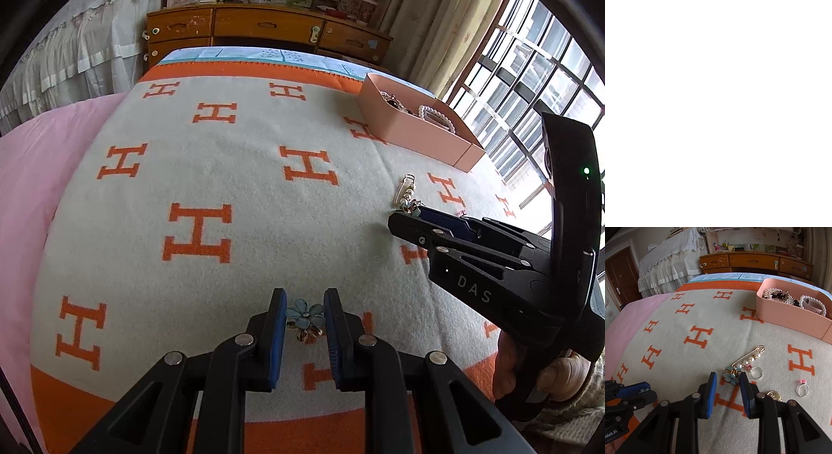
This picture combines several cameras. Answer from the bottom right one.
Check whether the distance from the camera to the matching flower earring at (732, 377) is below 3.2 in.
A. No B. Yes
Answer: A.
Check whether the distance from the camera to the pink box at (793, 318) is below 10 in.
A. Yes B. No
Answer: A.
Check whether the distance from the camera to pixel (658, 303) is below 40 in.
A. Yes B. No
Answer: A.
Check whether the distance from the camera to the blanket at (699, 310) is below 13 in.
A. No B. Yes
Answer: B.
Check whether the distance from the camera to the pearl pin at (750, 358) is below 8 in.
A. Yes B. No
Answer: A.
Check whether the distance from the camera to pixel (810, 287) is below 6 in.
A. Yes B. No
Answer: B.
